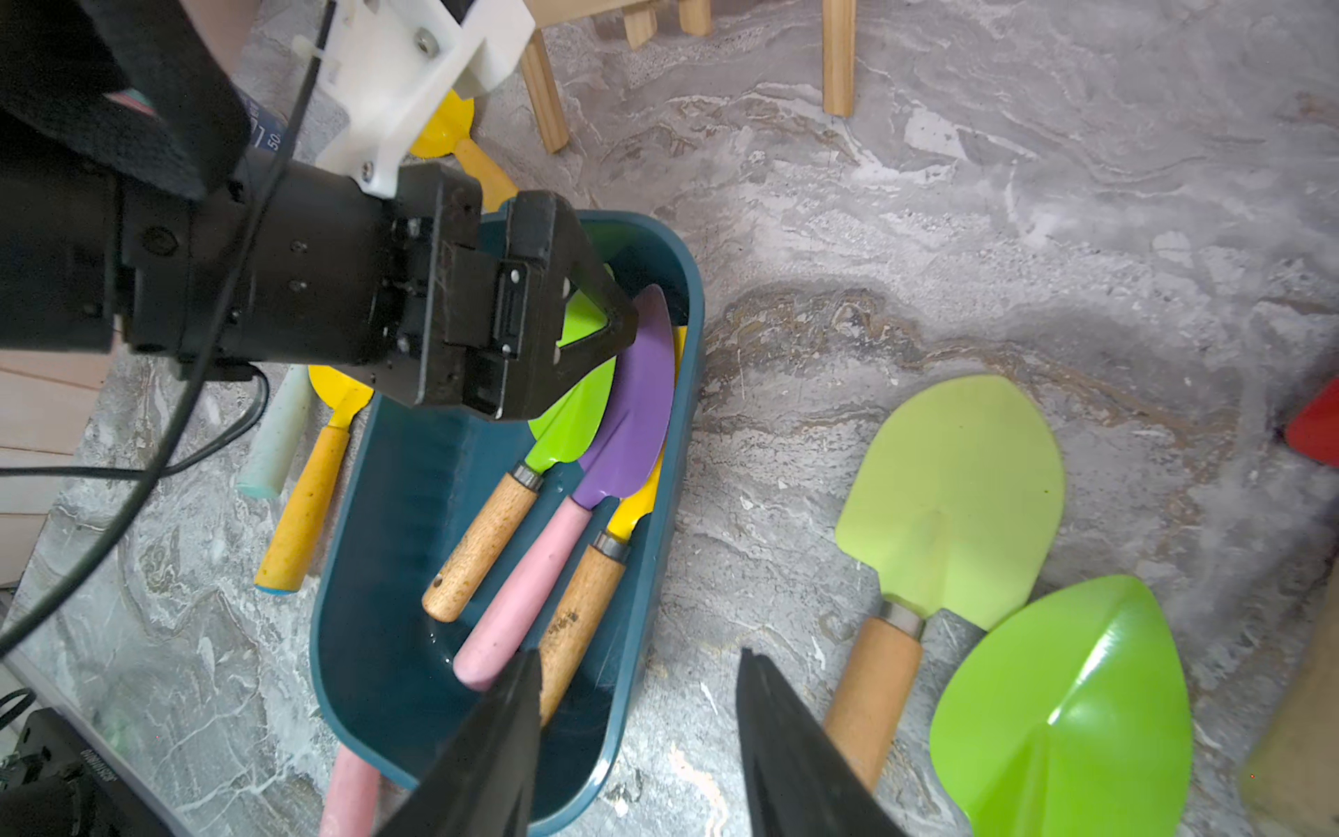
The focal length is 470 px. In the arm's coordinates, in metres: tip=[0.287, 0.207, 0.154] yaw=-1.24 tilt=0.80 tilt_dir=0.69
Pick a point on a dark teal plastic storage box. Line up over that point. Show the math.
Dark teal plastic storage box: pixel (434, 460)
Where the gripper would land: (747, 606)
Error right in the image ≈ -0.174 m
Error up in the image ≈ 0.070 m
Image right, in the arm's axes = (cos(yaw), sin(yaw)) = (cos(-1.24), sin(-1.24)) = (0.325, -0.946)
Image up, in the arm's axes = (-sin(yaw), cos(yaw)) = (0.946, 0.325)
Move = error right * image right + error up * image up = -0.174 * (0.325, -0.946) + 0.070 * (0.946, 0.325) = (0.010, 0.187) m
Goal = tip + move = (0.287, 0.207) + (0.010, 0.187) = (0.297, 0.394) m
Distance to move = sqrt(0.010^2 + 0.187^2) = 0.187 m
Lined up before moving (within 0.02 m)? 0.187 >= 0.02, so no
